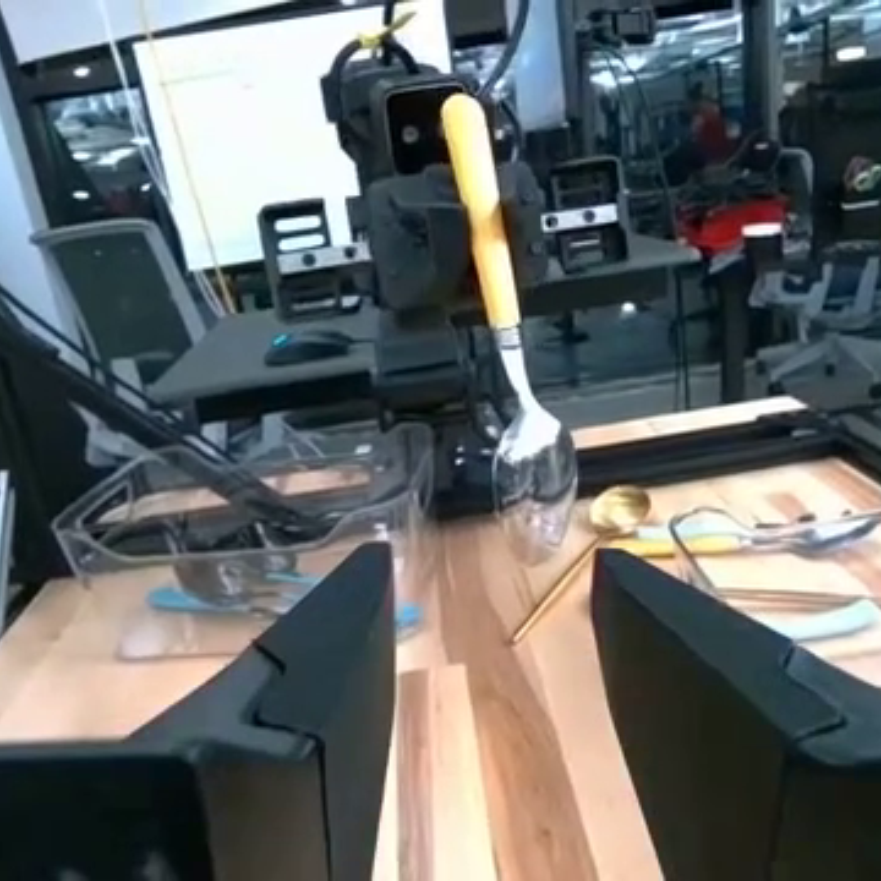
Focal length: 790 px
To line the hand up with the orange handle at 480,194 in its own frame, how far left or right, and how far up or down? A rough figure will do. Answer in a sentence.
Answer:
In gripper coordinates, pointing the fingers straight at the orange handle at 480,194 calls for a shift of 6 mm right and 34 mm up.
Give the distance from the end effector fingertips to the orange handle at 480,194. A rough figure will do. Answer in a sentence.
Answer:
The separation between the fingertips and the orange handle at 480,194 measures 254 mm.
